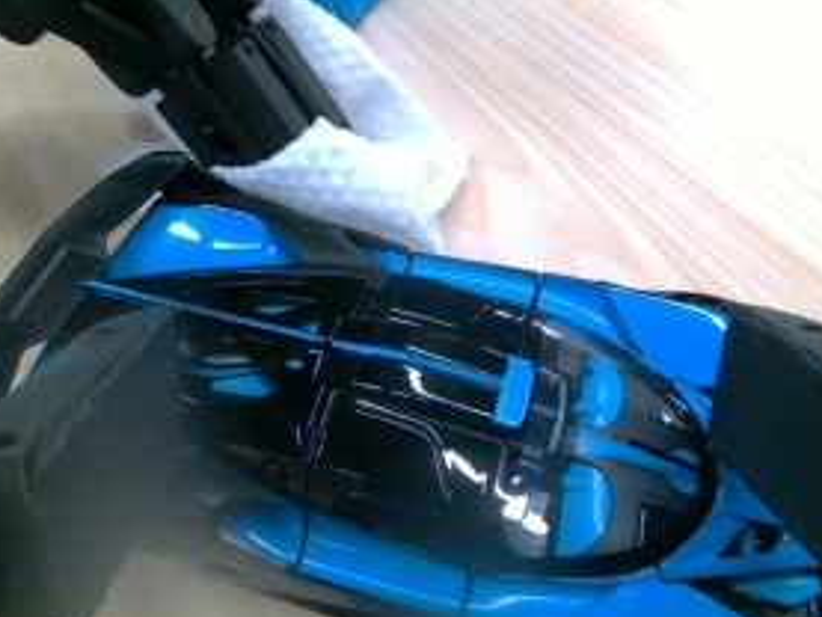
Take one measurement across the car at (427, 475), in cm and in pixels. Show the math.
Physical size ≈ 6.2 cm
Edges: (391, 613), (484, 264)
Size in pixels = √((484 - 391)² + (613 - 264)²) = 361 px
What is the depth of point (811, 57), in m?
0.19
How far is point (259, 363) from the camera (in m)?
0.10
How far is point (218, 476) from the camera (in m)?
0.10
